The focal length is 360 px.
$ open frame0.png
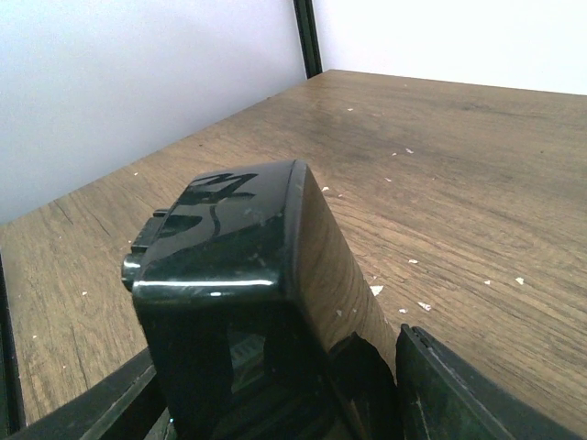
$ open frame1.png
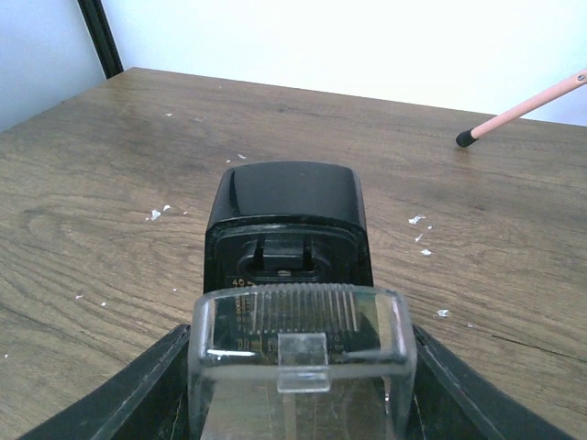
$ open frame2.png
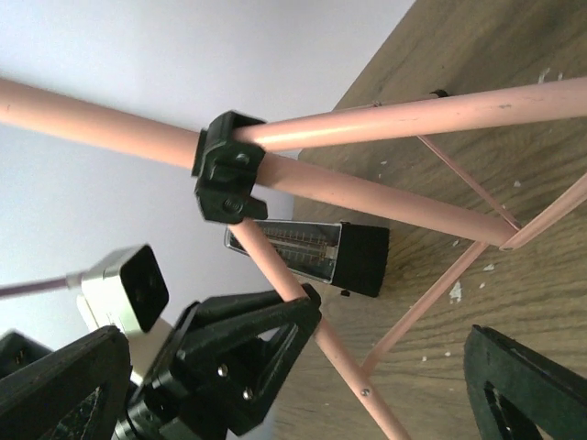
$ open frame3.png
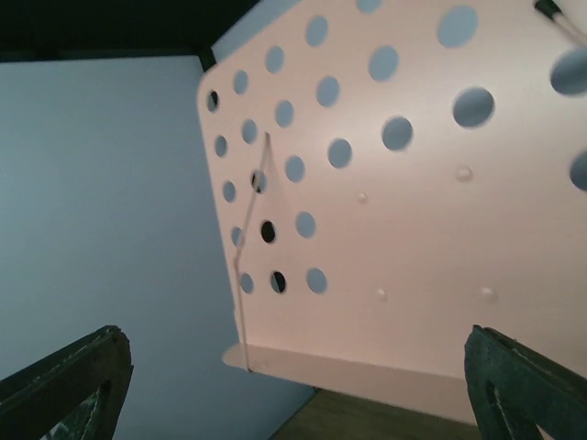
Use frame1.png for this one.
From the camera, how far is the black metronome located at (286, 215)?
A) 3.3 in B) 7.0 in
A)
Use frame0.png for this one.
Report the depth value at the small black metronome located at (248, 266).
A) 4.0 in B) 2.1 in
B)
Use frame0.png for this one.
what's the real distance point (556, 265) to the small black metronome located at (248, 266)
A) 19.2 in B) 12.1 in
B)
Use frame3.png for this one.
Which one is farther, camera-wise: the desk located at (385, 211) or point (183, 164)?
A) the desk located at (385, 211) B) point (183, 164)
B)
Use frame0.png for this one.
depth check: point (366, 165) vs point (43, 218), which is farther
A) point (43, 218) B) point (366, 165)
A)
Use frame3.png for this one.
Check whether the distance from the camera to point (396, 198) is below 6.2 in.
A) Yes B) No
B)
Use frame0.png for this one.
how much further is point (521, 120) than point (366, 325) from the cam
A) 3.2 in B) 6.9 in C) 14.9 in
C)
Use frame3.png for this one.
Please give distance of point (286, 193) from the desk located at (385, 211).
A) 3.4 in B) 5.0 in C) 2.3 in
A)
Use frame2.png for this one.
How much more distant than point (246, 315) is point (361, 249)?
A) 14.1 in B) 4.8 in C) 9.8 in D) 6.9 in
C)
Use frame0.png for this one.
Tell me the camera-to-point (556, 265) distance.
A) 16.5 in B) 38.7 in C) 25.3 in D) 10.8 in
D)
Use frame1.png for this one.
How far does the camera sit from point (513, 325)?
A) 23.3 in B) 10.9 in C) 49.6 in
B)
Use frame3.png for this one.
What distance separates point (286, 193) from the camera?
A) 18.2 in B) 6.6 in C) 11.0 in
C)
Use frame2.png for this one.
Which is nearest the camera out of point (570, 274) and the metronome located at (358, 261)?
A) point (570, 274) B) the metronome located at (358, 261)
A)
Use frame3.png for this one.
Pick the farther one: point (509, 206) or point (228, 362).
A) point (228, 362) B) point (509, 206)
A)
